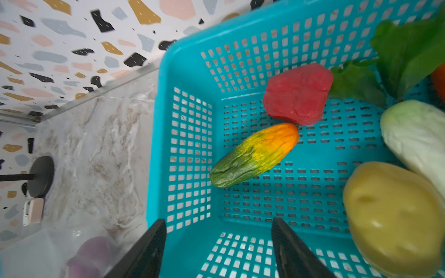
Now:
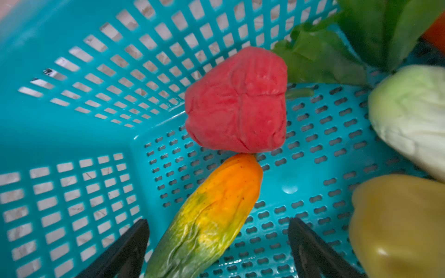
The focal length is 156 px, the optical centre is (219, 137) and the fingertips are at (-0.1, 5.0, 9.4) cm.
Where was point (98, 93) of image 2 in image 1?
[217, 67]
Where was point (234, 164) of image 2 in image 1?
[284, 124]
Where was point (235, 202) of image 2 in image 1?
[279, 142]
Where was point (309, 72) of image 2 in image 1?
[349, 89]
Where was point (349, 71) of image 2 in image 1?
[375, 95]
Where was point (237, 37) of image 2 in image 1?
[310, 57]
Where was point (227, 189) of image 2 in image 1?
[277, 135]
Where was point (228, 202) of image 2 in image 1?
[276, 141]
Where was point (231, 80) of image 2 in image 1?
[300, 77]
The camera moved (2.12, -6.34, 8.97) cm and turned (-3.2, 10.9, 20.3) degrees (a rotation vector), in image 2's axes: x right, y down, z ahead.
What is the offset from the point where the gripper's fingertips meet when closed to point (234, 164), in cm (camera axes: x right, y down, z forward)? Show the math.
In image 1: (284, 124)
Lens distortion: small
Without the rotation = (284, 124) rotated by (3.2, -10.9, -20.3) degrees = (243, 100)
Shift in y = 100 - 164 = -64 px
Pixels from centre = 100 - 137 = -37 px
Depth = (focal length * move down - pixels from centre * move ahead) / shift = (156 * (-6.34) - (-37) * 8.97) / (-64) = (-989.04 - (-331.89)) / (-64) = -657.15 / (-64) = 10.3 cm
Right of the camera = (x - centre x) * depth / focal length = (234 - 219) * 10.3 / 156 = 1.0 cm
Down from the camera = (y - centre y) * depth / focal length = (164 - 137) * 10.3 / 156 = 1.8 cm
From the fingertips = (right, down, depth) - fingertips = (1.0, 1.8, 10.3) - (-0.1, 5.0, 9.4) = (1.1, -3.2, 0.9) cm
Between the fingers? no
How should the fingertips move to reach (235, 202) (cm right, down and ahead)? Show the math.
In image 1: (279, 142)
Lens distortion: small
Without the rotation = (279, 142) rotated by (3.2, -10.9, -20.3) degrees = (244, 118)
Shift in y = 118 - 202 = -84 px
Pixels from centre = 118 - 137 = -19 px
Depth = (focal length * move down - pixels from centre * move ahead) / shift = (156 * (-6.34) - (-19) * 8.97) / (-84) = (-989.04 - (-170.43)) / (-84) = -818.61 / (-84) = 9.7 cm
Right of the camera ~ 1.0 cm
Down from the camera ~ 3.8 cm
From the fingertips = (right, down, depth) - fingertips = (1.0, 3.8, 9.7) - (-0.1, 5.0, 9.4) = (1.1, -1.2, 0.3) cm
Between the fingers? maybe
